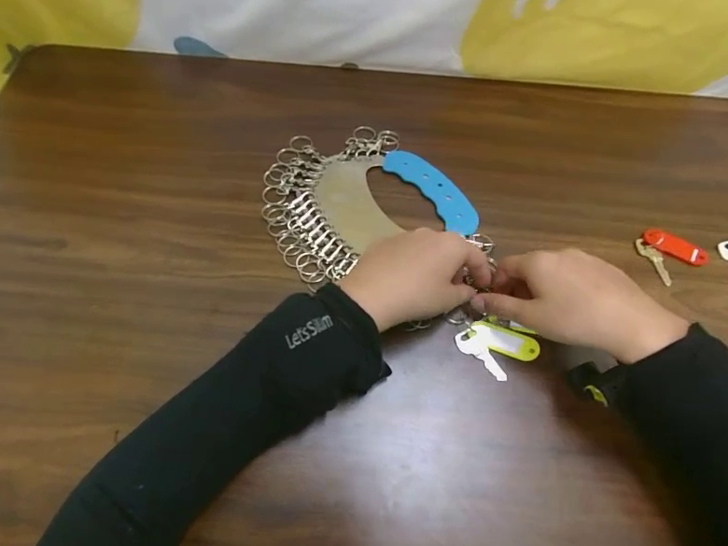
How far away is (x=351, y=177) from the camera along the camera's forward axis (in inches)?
18.48

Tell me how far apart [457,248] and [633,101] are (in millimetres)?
381

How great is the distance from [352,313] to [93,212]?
11.62 inches

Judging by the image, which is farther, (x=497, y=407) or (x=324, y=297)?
(x=497, y=407)

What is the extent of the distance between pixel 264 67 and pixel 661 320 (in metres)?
0.480

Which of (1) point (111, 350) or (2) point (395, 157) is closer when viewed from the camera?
(1) point (111, 350)

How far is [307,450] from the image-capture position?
344 millimetres

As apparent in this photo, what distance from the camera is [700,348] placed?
0.985 ft

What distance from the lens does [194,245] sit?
0.419 metres

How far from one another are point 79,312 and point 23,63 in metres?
0.367

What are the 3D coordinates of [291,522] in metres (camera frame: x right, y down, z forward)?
(-0.050, 0.189, 0.317)

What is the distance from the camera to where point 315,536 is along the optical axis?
314 millimetres

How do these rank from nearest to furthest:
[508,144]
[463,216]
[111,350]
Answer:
[111,350] < [463,216] < [508,144]

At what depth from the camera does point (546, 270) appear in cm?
34.9

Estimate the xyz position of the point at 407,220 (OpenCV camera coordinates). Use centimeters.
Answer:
(4.0, -5.3, 45.2)

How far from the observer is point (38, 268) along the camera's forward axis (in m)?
0.401

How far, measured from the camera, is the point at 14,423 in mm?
337

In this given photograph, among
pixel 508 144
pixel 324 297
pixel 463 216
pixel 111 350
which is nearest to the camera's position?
pixel 324 297

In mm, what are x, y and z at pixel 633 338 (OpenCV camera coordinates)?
(163, 44, 301)

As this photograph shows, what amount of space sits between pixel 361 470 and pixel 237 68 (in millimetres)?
484

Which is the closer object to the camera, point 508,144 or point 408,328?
point 408,328

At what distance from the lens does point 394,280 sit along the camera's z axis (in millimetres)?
314

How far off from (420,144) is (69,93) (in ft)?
1.263
